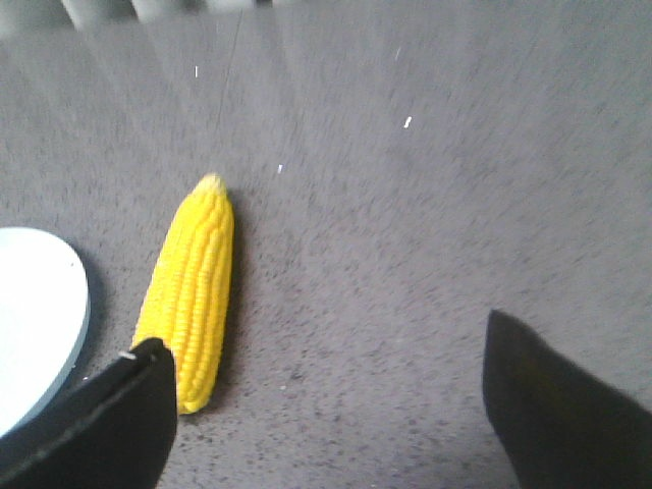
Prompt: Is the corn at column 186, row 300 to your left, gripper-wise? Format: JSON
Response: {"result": true}

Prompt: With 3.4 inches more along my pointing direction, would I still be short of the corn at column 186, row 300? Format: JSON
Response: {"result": true}

